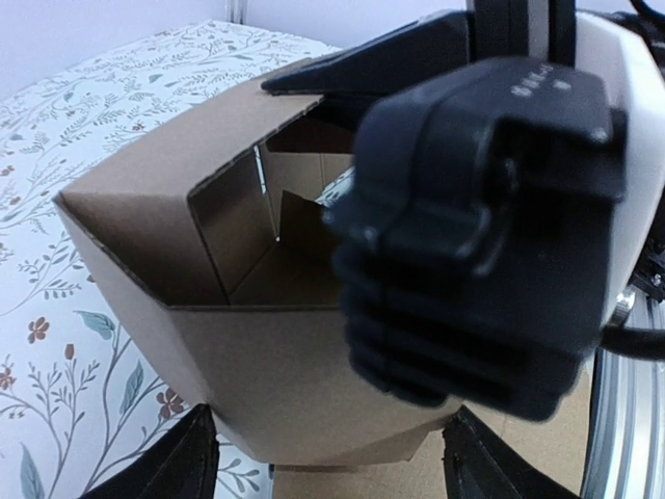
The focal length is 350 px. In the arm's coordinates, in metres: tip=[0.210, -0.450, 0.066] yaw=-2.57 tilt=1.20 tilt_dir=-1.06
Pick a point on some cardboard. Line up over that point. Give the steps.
Cardboard: at (553, 446)
Where the gripper would land: (331, 427)
Error right in the image ≈ 0.138 m
Error up in the image ≈ -0.005 m
Image right, in the arm's axes = (cos(yaw), sin(yaw)) = (cos(-2.57), sin(-2.57)) = (-0.841, -0.541)
Image up, in the arm's axes = (-sin(yaw), cos(yaw)) = (0.541, -0.841)
Move = error right × image right + error up × image up = 0.138 × (-0.841, -0.541) + (-0.005) × (0.541, -0.841) = (-0.119, -0.070) m
Target = tip + move = (0.210, -0.450) + (-0.119, -0.070) = (0.091, -0.520) m
Length of the move = √((-0.119)² + (-0.070)²) = 0.138 m
Already lined up (within 0.02 m)? 0.138 ≥ 0.02, so no
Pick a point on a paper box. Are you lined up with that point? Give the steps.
Paper box: at (171, 187)
Where the gripper would land: (331, 427)
Error right in the image ≈ -0.041 m
Error up in the image ≈ 0.027 m
Image right, in the arm's axes = (cos(yaw), sin(yaw)) = (cos(-2.57), sin(-2.57)) = (-0.841, -0.541)
Image up, in the arm's axes = (-sin(yaw), cos(yaw)) = (0.541, -0.841)
Move = error right × image right + error up × image up = -0.041 × (-0.841, -0.541) + 0.027 × (0.541, -0.841) = (0.049, -0.001) m
Target = tip + move = (0.210, -0.450) + (0.049, -0.001) = (0.259, -0.451) m
Length of the move = √(0.049² + (-0.001)²) = 0.049 m
Lined up (within 0.02 m)? 0.049 ≥ 0.02, so no
